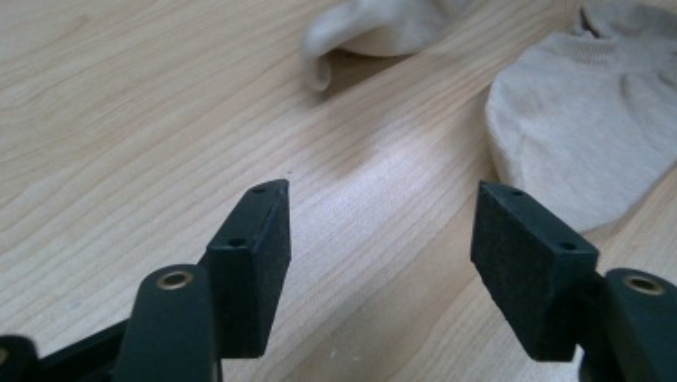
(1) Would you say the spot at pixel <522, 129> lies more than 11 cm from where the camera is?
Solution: Yes
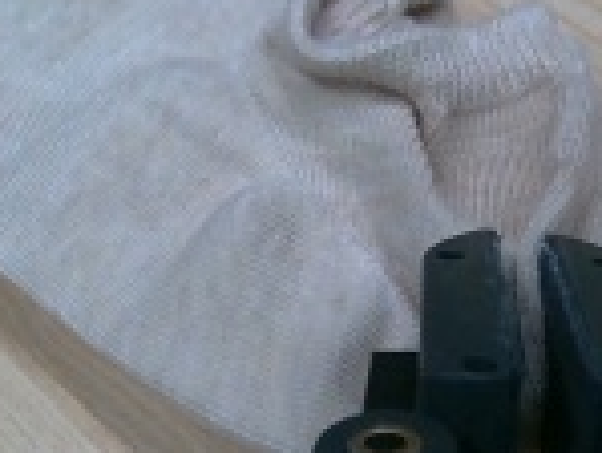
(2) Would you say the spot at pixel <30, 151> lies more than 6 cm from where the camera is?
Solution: Yes
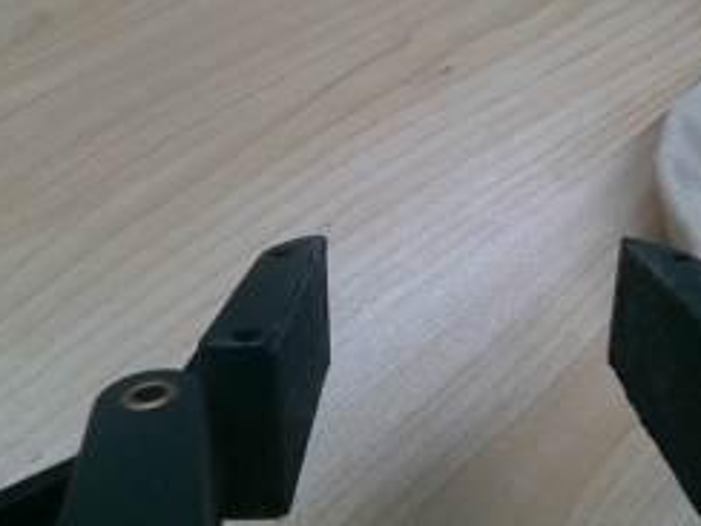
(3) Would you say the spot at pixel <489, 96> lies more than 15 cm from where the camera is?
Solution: Yes
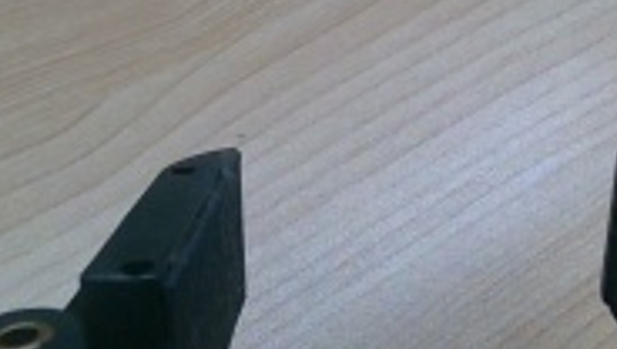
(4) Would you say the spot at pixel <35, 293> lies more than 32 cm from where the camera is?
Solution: No
